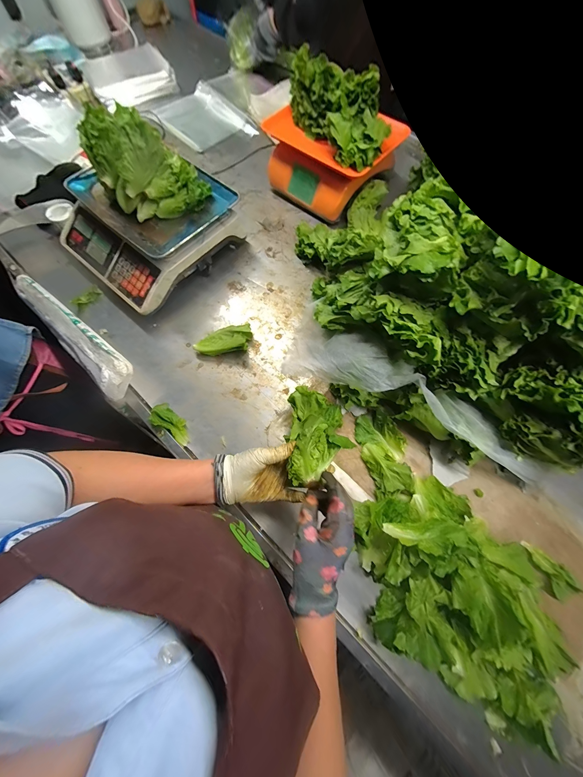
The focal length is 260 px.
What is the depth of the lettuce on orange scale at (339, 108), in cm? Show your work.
Opposite edges: (304, 44), (361, 171)
True span ≈ 30.4 cm
Span in pixels = √((361 − 304)² + (171 − 44)²) = 139 px
Depth = focal length × true span / span in pixels = 260 × 30.4 / 139 = 56.9 cm
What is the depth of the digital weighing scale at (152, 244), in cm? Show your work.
Opposite edges: (59, 239), (245, 239)
True span ≈ 43.4 cm
Span in pixels = 245 − 59 = 186 px
Depth = focal length × true span / span in pixels = 260 × 43.4 / 186 = 60.7 cm
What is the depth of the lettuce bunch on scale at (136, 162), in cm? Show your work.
Opposite edges: (87, 103), (194, 212)
True span ≈ 28.9 cm
Span in pixels = √((194 − 87)² + (212 − 103)²) = 153 px
Depth = focal length × true span / span in pixels = 260 × 28.9 / 153 = 49.1 cm
